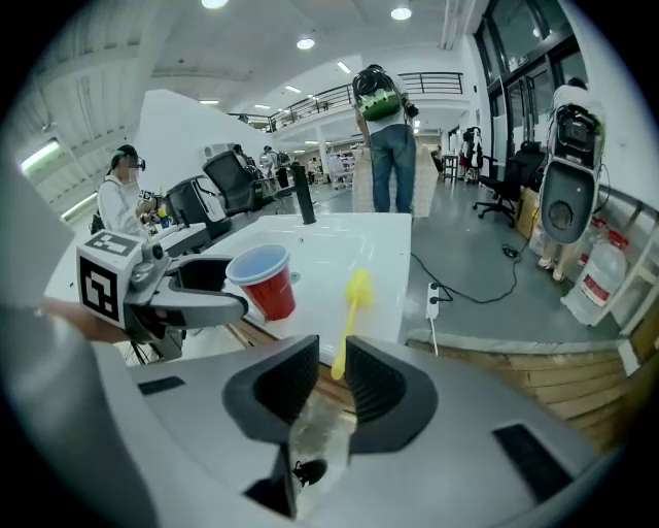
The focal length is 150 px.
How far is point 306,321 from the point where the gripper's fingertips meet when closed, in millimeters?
100

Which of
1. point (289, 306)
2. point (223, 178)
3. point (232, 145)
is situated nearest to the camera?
point (289, 306)

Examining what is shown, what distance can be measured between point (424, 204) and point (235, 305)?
1826mm

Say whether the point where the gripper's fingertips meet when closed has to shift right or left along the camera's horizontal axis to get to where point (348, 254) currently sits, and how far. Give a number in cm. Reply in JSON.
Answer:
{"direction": "right", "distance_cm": 4.8}

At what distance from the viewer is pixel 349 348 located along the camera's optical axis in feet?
0.301

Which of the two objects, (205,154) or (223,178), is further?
(205,154)

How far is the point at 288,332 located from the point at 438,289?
2.763ft

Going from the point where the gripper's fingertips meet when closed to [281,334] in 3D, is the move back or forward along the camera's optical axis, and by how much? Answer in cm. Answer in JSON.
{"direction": "forward", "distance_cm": 8.3}

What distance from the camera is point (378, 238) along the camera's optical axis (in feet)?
1.107

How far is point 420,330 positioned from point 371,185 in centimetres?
140.9

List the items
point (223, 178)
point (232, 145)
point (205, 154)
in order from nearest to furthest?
1. point (223, 178)
2. point (205, 154)
3. point (232, 145)

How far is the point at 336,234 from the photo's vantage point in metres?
0.405

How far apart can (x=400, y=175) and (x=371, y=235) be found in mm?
1212

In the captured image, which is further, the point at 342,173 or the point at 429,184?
the point at 342,173

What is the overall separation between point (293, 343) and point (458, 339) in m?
0.811

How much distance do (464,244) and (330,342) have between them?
1.453 m

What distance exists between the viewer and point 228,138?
10.102 feet

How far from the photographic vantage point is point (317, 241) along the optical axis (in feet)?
1.327

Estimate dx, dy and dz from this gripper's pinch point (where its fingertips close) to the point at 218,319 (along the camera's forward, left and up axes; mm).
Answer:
(17, 97, -3)

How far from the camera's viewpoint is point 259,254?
0.185 m

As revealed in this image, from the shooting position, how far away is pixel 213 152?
9.230 feet

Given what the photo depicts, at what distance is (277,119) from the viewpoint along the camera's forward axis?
446.0 cm

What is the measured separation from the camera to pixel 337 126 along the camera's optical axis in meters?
4.298

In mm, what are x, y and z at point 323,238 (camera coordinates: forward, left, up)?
(409, 13, 57)

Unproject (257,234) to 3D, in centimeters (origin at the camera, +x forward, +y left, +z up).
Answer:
(52.9, 25.6, 9.2)

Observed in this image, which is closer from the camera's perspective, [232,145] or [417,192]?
[417,192]

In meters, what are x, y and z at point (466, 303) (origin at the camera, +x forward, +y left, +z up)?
(0.633, -0.718, -0.227)
